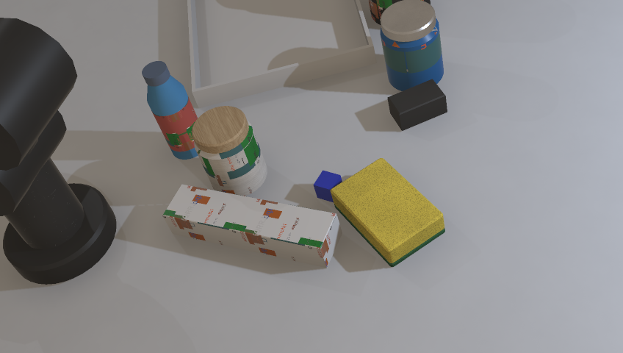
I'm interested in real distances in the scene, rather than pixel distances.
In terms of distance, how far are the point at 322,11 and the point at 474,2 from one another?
21.6 centimetres

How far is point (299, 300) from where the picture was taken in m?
0.829

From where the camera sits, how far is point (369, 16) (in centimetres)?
111.9

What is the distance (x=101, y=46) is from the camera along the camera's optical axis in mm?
1206

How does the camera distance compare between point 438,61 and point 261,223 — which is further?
point 438,61

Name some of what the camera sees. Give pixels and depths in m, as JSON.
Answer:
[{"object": "sponge", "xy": [388, 212], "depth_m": 0.842}, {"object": "jar", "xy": [229, 151], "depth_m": 0.884}]

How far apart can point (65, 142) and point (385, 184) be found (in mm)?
467

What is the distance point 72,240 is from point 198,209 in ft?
0.495

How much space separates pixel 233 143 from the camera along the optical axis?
0.877 metres

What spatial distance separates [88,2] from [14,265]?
55.1 cm

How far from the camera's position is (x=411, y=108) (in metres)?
0.938

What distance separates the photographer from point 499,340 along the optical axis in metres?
0.752

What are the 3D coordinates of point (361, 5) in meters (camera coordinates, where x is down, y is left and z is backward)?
(-0.246, -0.071, -1.140)

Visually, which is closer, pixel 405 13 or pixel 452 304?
pixel 452 304

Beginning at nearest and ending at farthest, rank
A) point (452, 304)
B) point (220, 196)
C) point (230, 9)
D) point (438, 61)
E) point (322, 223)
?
point (452, 304)
point (322, 223)
point (220, 196)
point (438, 61)
point (230, 9)

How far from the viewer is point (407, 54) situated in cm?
94.4

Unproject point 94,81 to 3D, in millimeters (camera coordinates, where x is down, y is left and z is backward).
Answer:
(-137, 316, -1151)

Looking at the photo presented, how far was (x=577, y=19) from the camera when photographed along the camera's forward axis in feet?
3.365
